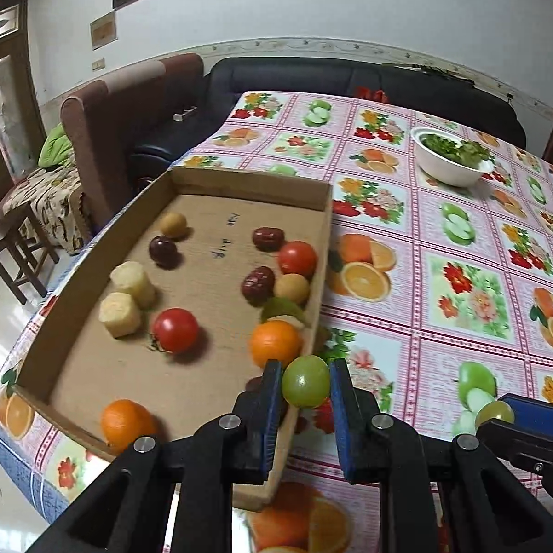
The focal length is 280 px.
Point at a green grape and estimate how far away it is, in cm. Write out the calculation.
Location: (307, 375)
Endpoints: (305, 355), (305, 407)
Size in the image = 407 - 355 = 52 px
Actual size ≈ 2.2 cm
Depth = focal length · actual size / size in the image = 280 · 2.2 / 52 = 11.8 cm
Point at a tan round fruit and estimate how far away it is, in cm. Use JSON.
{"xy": [291, 286], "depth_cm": 21.4}
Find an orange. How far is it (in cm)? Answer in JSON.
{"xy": [125, 421], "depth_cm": 12.7}
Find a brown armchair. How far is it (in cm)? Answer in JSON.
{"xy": [128, 101], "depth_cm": 89.7}
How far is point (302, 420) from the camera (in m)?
0.173
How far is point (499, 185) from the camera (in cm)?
42.2
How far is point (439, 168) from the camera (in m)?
0.360
